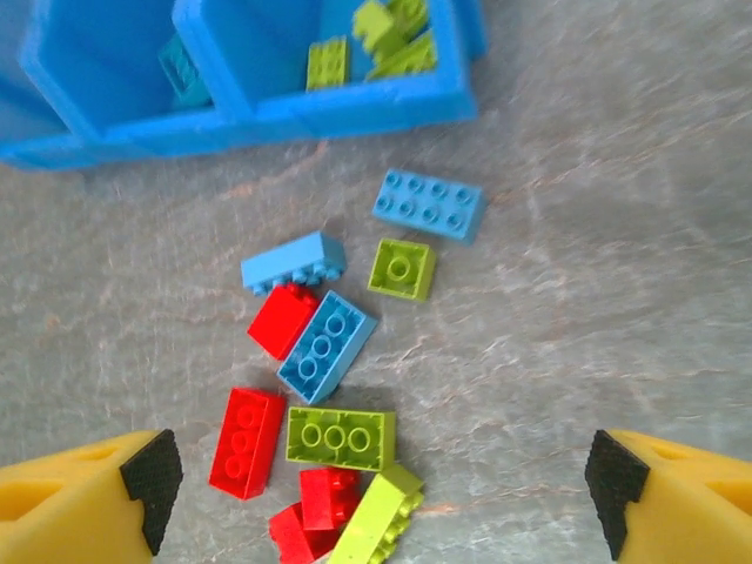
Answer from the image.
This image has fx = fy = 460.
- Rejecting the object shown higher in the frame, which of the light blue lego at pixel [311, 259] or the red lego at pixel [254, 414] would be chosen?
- the red lego
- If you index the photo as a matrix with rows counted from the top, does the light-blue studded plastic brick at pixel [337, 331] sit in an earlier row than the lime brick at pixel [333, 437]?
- yes
